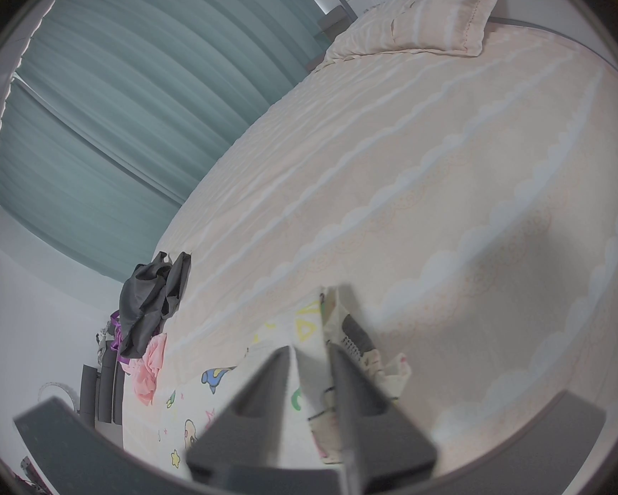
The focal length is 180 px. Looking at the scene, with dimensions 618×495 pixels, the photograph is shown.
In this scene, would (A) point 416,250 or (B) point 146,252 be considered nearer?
(A) point 416,250

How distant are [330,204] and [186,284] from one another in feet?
1.106

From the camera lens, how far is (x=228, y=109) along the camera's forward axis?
1015mm

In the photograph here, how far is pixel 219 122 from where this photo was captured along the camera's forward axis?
41.48 inches

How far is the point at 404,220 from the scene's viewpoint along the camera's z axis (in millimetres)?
124

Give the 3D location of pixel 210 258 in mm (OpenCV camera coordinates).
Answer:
(-176, 20, 303)

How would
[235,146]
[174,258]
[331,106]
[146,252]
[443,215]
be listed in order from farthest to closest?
[146,252] > [235,146] > [174,258] > [331,106] > [443,215]

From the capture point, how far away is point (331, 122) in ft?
0.877

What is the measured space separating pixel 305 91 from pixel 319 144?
1.632 feet

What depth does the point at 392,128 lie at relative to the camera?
6.87 inches

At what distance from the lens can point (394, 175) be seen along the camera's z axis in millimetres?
145

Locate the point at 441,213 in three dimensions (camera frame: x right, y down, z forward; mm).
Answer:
(90, -23, 109)

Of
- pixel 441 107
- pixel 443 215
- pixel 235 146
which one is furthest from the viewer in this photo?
pixel 235 146

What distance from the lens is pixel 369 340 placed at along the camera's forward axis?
9.7 cm

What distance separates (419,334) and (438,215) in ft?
0.257

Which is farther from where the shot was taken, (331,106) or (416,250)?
(331,106)

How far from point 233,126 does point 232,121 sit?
0.036 meters

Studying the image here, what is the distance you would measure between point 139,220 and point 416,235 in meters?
2.051

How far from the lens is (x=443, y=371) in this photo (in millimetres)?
71

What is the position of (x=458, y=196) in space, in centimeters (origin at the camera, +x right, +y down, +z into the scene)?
(10.4, -3.6, 10.5)

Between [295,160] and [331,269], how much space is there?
0.205 m

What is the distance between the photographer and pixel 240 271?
0.721ft

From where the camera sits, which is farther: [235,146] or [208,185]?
[235,146]
